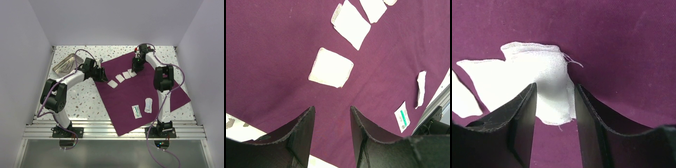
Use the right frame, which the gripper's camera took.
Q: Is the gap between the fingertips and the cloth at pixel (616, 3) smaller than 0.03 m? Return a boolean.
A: false
